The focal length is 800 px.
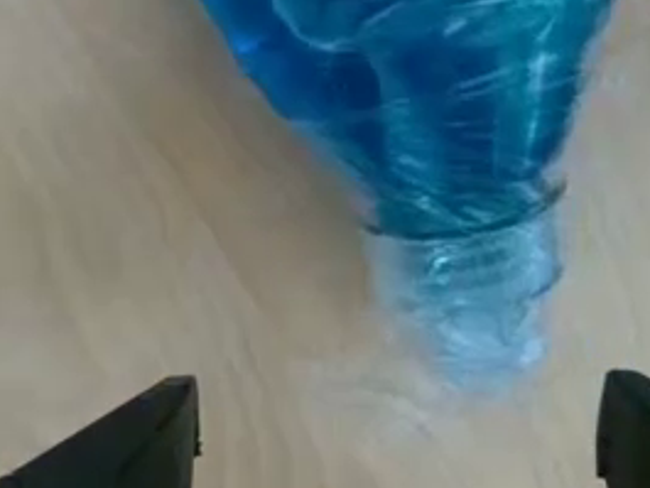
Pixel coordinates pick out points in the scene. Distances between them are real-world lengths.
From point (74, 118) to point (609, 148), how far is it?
3.65 inches

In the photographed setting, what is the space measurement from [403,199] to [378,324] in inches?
1.54

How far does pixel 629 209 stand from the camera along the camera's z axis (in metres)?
0.148

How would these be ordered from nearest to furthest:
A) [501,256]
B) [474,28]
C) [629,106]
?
1. [474,28]
2. [501,256]
3. [629,106]

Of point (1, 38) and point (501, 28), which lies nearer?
point (501, 28)

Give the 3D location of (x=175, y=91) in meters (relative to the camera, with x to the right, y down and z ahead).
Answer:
(-0.024, -0.024, 0.128)

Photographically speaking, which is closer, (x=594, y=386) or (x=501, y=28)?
(x=501, y=28)

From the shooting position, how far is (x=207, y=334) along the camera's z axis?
141 millimetres

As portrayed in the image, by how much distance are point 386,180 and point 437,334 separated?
1.42 inches

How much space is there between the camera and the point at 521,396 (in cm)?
15.5

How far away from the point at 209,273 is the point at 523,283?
0.053 metres

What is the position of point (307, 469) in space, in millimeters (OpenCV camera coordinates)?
(-3, 44, 152)

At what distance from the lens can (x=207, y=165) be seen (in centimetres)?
13.3

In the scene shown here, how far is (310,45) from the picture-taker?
0.099 meters

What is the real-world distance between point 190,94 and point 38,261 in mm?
38

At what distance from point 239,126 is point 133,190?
2.0cm

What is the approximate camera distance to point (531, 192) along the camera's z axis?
0.115m

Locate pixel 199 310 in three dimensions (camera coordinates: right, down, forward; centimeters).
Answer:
(-2.2, 1.2, 13.9)

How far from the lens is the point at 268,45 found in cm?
10.0

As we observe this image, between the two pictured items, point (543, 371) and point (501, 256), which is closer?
point (501, 256)

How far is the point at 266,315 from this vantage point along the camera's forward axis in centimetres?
14.2

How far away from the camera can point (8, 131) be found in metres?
0.125

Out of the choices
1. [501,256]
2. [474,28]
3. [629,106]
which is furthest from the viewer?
[629,106]
